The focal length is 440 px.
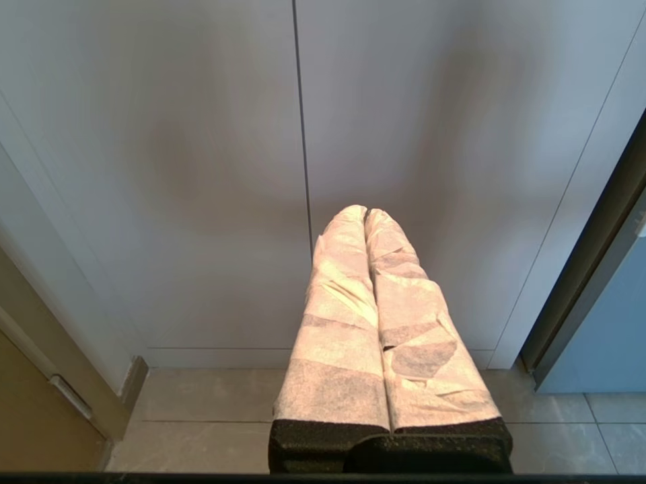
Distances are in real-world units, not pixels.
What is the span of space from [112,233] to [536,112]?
31.23 inches

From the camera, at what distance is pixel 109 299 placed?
3.402ft

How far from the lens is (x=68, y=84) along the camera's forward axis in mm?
657

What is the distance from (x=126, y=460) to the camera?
1086 mm

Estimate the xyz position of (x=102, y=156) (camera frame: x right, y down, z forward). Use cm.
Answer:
(-37.2, -14.6, 74.8)

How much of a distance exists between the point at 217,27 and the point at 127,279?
613 millimetres

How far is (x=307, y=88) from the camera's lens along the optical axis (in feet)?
2.159

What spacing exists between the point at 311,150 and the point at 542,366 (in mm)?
832

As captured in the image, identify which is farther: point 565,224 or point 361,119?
point 565,224

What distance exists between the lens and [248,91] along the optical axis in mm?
664

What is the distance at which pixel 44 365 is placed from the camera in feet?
2.762

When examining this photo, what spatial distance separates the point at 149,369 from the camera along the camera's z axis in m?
1.273

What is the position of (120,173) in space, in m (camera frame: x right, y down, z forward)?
(-0.353, -0.120, 0.775)

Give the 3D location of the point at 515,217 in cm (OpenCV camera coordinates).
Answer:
(36.2, -4.7, 83.2)

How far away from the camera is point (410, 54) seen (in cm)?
61.9

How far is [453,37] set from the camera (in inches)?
23.65

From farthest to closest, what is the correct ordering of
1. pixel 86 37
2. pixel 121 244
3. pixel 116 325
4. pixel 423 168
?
pixel 116 325 → pixel 121 244 → pixel 423 168 → pixel 86 37

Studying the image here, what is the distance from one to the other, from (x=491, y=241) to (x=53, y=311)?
2.859 ft

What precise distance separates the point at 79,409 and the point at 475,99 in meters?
0.991

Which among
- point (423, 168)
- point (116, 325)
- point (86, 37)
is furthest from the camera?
point (116, 325)

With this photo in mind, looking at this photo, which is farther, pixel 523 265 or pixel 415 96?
pixel 523 265

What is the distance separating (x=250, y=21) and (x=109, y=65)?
8.62 inches

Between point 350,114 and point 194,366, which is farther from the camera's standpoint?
point 194,366
